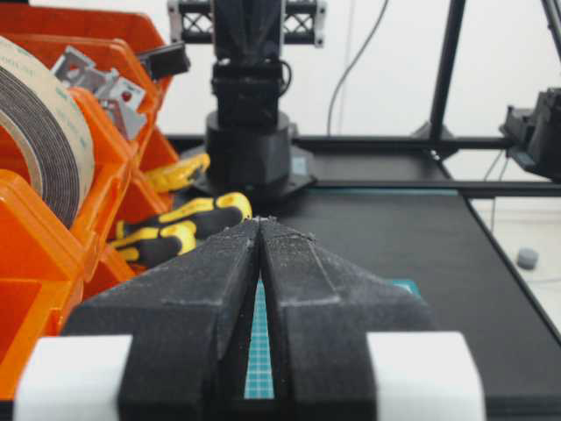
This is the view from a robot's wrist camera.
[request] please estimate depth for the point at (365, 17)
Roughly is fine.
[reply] 2.02 m
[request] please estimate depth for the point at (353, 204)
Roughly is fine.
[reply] 0.82 m
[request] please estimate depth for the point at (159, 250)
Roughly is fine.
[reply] 0.38 m
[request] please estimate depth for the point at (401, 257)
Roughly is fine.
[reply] 0.14 m
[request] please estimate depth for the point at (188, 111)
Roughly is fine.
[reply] 2.07 m
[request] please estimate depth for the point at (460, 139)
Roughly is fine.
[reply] 1.05 m
